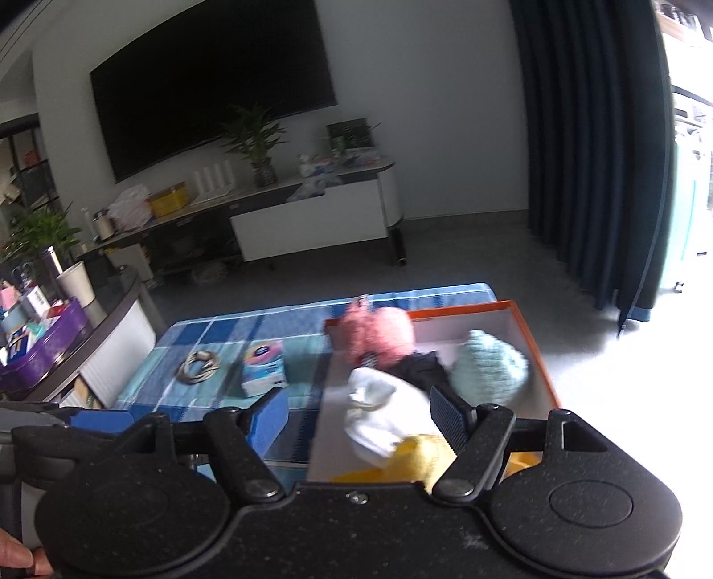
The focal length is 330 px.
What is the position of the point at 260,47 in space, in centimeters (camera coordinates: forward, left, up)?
(109.4, 43.5, 118.9)

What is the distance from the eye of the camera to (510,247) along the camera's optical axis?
136.4cm

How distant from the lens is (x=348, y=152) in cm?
135.6

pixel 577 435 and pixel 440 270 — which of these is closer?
pixel 577 435

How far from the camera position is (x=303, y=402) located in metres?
0.36

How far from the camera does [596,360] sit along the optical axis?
2.461 ft

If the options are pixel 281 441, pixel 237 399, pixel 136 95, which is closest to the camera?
pixel 281 441

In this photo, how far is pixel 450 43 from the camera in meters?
1.09

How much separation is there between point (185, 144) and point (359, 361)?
161.4 centimetres

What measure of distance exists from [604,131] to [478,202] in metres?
0.90

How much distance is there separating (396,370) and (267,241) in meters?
1.07

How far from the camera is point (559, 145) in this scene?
101.6 centimetres

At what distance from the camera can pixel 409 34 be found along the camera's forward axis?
108.8 cm

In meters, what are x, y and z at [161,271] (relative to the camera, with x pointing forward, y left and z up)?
(1.504, 1.016, 0.216)

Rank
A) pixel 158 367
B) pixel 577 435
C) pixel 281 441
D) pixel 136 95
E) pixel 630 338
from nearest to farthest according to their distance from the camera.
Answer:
pixel 577 435
pixel 281 441
pixel 158 367
pixel 630 338
pixel 136 95

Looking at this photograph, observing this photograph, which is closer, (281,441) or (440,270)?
(281,441)

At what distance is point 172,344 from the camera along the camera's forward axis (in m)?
0.52

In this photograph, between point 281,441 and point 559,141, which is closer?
point 281,441

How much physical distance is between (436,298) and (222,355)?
331mm

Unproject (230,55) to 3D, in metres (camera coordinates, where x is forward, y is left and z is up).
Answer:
(1.108, 0.585, 1.183)

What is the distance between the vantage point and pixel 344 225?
122.0 centimetres

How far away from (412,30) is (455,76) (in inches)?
11.71

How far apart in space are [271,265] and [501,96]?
141.3cm
